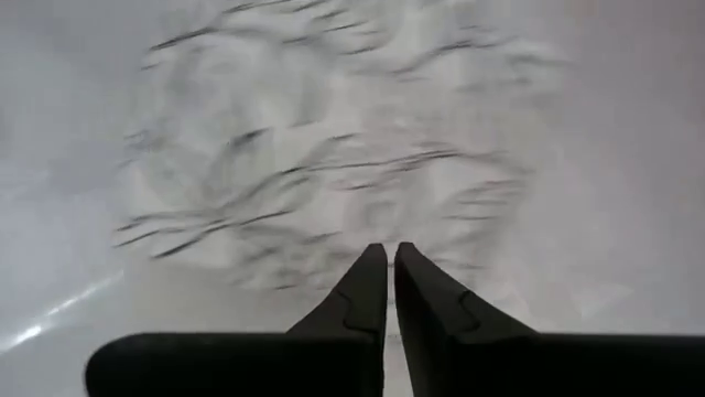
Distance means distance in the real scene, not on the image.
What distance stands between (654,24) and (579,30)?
3.9 centimetres

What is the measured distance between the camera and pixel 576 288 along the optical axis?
0.18 metres

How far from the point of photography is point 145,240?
0.20m

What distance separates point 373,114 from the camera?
191 mm

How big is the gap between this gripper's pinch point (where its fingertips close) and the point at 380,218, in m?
0.08

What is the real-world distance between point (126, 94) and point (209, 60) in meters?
0.06

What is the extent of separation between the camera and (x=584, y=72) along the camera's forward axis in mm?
187

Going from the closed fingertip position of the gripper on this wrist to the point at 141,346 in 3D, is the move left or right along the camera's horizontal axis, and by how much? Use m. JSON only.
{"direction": "left", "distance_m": 0.032}

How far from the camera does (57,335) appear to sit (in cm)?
20.2

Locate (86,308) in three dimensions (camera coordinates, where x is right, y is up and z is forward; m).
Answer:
(-0.154, -0.062, 0.202)

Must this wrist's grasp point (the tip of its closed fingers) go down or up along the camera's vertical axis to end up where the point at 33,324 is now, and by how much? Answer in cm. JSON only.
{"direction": "down", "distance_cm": 5.4}

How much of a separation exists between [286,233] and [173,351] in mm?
161

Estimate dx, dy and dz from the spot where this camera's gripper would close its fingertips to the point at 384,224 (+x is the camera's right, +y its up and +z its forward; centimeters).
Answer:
(0.5, 0.6, 7.9)

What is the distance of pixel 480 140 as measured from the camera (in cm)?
18.7

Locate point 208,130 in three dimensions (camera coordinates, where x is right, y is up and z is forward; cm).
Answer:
(-8.4, 4.0, 20.4)

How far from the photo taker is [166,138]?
0.21 metres

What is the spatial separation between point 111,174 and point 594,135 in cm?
27.0

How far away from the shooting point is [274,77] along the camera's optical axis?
0.20m

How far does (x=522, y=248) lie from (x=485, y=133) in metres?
0.06

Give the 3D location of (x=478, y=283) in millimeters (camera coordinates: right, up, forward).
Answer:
(64, -43, 185)

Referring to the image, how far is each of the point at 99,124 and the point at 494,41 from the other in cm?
23.2

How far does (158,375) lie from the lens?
36 mm
